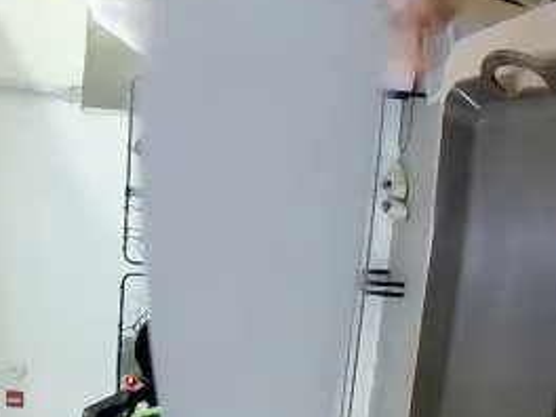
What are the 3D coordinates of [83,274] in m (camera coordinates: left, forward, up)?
(1.123, 4.289, -0.372)

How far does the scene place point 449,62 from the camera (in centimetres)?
79.7

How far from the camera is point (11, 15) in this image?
166.10 inches

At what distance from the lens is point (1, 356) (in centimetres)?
430.2

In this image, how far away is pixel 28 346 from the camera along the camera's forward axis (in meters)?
4.305

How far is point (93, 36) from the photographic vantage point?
4192mm

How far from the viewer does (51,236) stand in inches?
168.19

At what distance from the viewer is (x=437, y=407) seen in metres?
0.708

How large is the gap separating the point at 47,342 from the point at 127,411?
3.984 m

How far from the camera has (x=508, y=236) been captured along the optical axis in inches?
23.39

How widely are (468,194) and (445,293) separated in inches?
3.78

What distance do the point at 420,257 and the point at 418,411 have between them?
10.593ft

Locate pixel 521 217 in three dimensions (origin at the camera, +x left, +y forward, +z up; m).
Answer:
(-0.189, 0.572, -0.003)

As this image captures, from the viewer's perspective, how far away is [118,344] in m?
4.315

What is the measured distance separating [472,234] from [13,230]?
3.970m

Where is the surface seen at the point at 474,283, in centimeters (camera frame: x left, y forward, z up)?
(-17.6, 66.1, -6.3)

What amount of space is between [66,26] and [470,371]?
13.228 feet

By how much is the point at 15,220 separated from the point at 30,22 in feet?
3.857
